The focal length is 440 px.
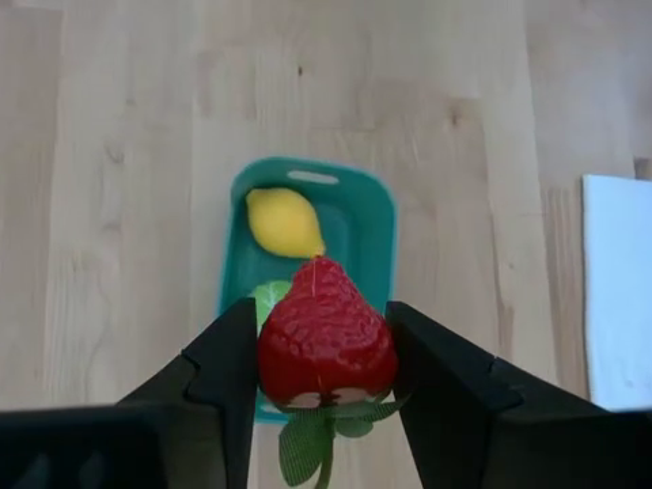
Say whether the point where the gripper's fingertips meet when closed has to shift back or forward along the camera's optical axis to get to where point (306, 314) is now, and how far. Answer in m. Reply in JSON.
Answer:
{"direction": "back", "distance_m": 0.018}

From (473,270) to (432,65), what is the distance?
0.550ft

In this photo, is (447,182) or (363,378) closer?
(363,378)

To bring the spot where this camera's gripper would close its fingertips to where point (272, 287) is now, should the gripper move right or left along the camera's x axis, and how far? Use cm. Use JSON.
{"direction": "left", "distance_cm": 3.5}

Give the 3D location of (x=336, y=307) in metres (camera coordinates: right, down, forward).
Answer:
(0.002, 0.013, 0.093)

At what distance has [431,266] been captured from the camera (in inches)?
13.37

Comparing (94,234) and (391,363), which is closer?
(391,363)

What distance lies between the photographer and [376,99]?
1.140 feet

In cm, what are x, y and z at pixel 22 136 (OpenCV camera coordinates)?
(-20.6, -7.3, 28.1)

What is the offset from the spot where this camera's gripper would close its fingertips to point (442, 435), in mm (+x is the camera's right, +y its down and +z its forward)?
(18, 12, -34)

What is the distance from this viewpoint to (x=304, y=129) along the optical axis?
33.0cm

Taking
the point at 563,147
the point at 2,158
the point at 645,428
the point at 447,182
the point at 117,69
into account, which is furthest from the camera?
the point at 563,147

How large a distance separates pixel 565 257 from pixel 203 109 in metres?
0.31

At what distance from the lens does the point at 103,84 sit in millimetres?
299

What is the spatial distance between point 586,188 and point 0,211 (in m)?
0.44

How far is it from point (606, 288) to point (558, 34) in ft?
0.72

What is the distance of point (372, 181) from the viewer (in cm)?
27.7

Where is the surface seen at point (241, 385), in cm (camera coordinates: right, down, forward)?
(-1.4, 2.3, 7.0)

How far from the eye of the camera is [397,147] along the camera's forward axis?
34.6 cm

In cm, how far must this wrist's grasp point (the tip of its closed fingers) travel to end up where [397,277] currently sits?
22.8

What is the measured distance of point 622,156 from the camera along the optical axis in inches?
15.54

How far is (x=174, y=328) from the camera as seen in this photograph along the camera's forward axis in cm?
28.9

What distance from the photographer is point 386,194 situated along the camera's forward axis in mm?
279

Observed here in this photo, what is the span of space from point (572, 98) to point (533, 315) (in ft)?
0.62

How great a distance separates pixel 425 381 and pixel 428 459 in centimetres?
1.5

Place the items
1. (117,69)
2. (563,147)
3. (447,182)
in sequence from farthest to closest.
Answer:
(563,147)
(447,182)
(117,69)

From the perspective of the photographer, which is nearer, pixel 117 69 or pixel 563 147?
pixel 117 69
